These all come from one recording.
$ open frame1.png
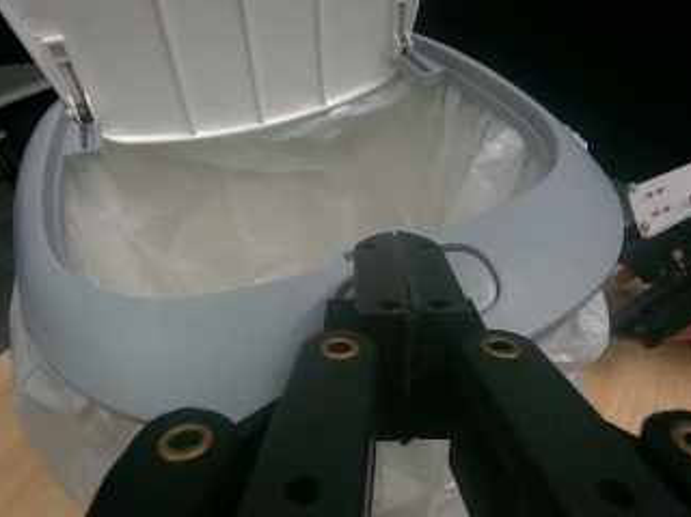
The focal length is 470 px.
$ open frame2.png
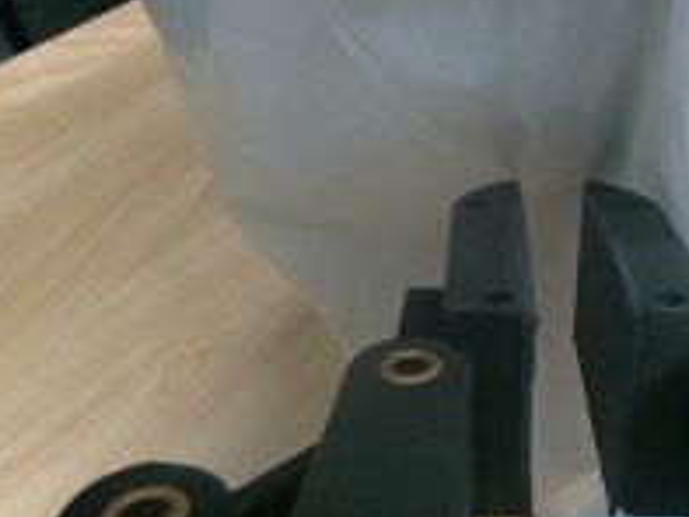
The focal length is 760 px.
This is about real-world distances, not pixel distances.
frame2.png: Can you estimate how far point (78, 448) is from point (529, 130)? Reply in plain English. About 0.225 meters apart.
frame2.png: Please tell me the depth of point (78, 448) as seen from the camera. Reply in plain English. About 0.280 meters.
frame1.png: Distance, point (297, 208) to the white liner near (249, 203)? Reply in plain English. 0.030 meters or so.
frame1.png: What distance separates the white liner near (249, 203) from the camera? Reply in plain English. 0.287 meters.
